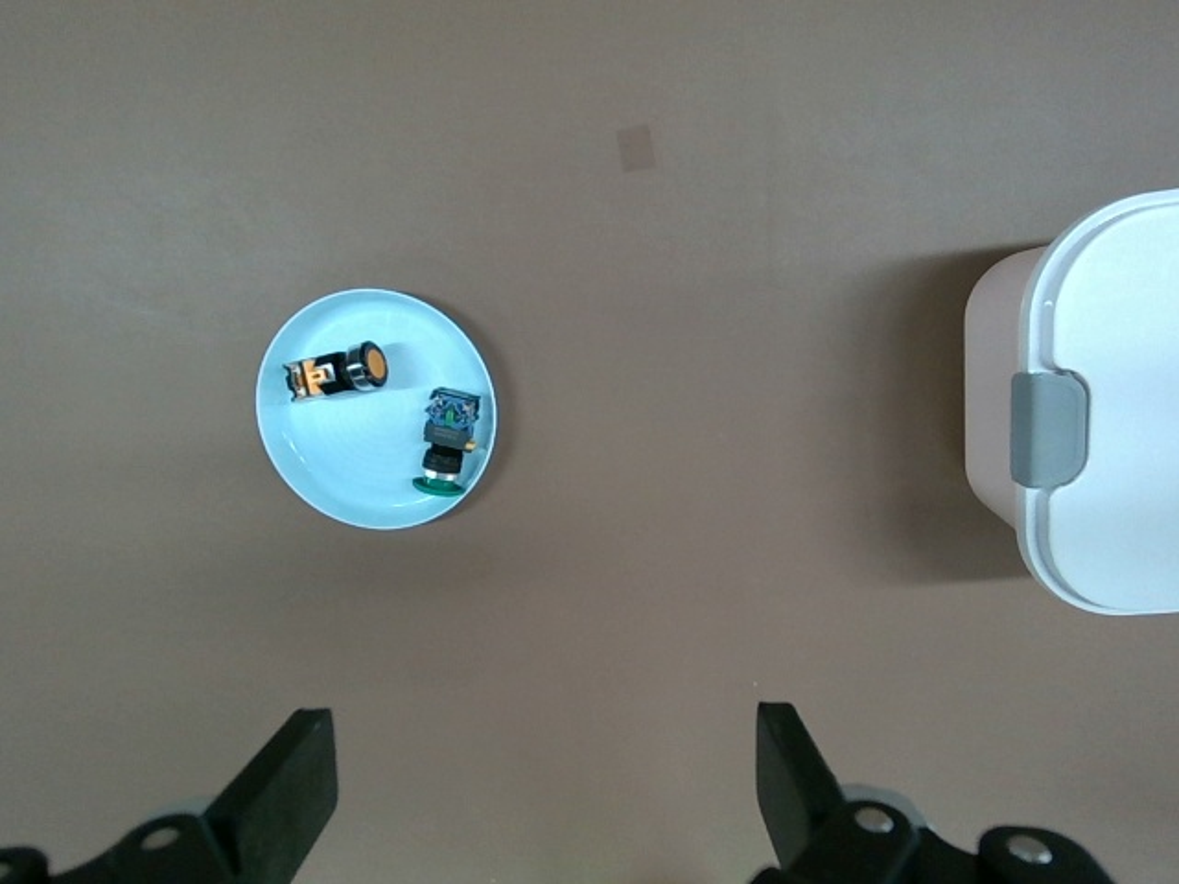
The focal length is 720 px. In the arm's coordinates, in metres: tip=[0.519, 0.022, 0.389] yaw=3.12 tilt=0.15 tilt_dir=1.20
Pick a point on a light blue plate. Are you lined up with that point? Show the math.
Light blue plate: at (345, 452)
Going straight down, the gripper lands at: (607, 415)
Error right in the picture ≈ -0.208 m
Error up in the picture ≈ -0.027 m
Picture right, in the arm's axes = (cos(yaw), sin(yaw)) = (cos(3.12), sin(3.12)) = (-1.000, 0.022)
Picture up, in the arm's axes = (-sin(yaw), cos(yaw)) = (-0.022, -1.000)
Move = error right × picture right + error up × picture up = -0.208 × (-1.000, 0.022) + (-0.027) × (-0.022, -1.000) = (0.209, 0.022) m
Goal = tip + move = (0.519, 0.022) + (0.209, 0.022) = (0.728, 0.044) m
Distance to move = √(0.209² + 0.022²) = 0.210 m
Lined up (within 0.02 m)? 0.210 ≥ 0.02, so no
